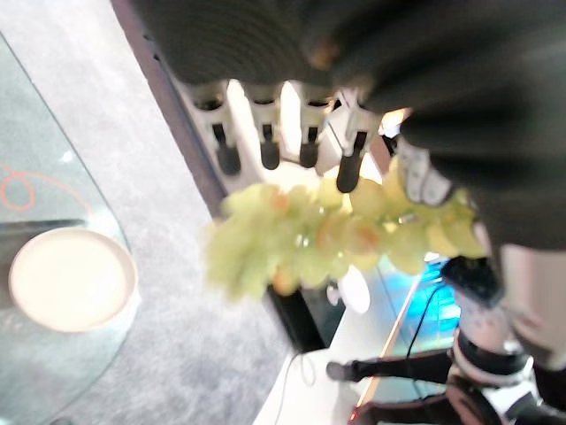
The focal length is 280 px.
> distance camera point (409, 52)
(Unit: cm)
4.7 cm
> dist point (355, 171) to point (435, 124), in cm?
7.5 cm
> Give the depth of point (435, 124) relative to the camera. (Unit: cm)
6.0 cm
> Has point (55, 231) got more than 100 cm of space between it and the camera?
Nope
